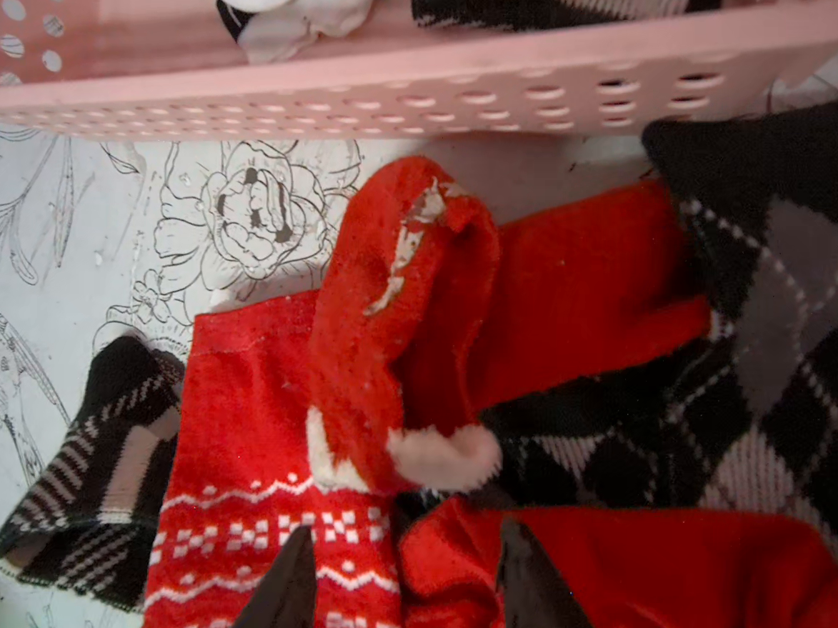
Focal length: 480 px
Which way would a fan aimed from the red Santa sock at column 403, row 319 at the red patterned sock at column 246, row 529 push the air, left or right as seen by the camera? Left.
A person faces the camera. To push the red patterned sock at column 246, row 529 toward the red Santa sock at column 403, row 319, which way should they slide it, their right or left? Left.
